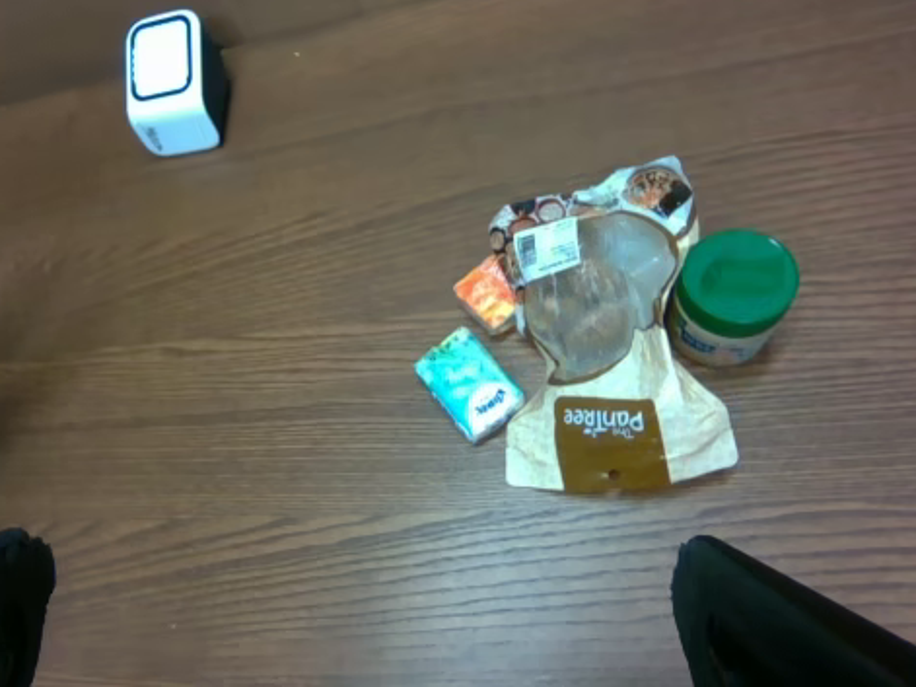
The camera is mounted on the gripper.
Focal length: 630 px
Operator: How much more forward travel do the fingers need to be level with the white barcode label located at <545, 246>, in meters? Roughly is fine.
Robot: Approximately 0.36 m.
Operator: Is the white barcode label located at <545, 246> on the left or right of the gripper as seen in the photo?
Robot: Right.
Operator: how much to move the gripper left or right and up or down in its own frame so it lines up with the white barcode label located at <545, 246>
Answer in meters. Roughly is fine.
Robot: 0.12 m to the right; 0.06 m down.
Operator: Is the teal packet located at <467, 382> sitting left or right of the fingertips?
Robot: Right.
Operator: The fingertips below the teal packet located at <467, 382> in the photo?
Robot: Yes.
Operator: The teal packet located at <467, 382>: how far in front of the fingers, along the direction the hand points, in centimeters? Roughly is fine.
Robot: Approximately 34 cm.
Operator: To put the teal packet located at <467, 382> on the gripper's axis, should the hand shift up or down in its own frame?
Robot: Down.
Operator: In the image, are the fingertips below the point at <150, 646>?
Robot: No.
